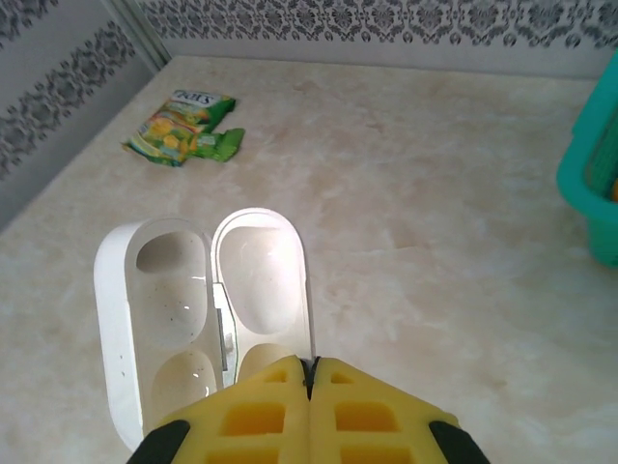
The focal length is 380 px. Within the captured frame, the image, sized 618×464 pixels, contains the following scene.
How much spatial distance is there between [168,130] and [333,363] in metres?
0.556

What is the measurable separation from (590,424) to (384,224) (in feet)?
0.728

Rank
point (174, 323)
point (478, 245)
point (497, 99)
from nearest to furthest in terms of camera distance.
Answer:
point (174, 323) < point (478, 245) < point (497, 99)

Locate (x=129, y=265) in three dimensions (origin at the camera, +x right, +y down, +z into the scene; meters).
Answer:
(-0.039, 0.006, 0.083)

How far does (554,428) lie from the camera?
0.830 ft

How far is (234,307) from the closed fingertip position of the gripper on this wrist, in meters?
0.026

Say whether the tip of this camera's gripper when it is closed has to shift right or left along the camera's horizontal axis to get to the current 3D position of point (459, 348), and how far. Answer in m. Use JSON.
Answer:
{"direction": "right", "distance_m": 0.118}

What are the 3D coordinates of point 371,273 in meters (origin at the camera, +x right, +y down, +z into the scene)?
(0.059, 0.035, 0.360)

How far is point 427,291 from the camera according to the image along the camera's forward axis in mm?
334

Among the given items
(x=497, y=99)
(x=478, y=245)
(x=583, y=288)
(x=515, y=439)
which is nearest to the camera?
(x=515, y=439)

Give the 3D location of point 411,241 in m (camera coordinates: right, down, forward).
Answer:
(0.099, 0.005, 0.366)

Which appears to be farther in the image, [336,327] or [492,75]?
[492,75]

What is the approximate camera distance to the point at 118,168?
60.2cm

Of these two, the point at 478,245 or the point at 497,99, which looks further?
the point at 497,99

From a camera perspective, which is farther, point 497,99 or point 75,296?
point 75,296

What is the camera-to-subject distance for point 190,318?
0.308 ft

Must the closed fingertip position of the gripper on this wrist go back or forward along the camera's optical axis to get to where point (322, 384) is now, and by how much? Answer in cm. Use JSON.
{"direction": "back", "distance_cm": 1.8}

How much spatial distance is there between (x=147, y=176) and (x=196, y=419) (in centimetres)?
56.0

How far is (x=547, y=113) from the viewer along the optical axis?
0.396 m

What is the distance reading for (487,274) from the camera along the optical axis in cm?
32.5

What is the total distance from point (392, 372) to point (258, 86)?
0.481m

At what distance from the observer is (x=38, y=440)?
37.4 centimetres

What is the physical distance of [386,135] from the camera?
453 mm

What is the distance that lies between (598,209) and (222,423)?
243mm

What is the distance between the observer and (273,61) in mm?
631

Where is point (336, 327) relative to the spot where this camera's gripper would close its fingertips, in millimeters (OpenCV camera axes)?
(24, 46, 248)

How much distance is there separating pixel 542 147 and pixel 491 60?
0.138 meters
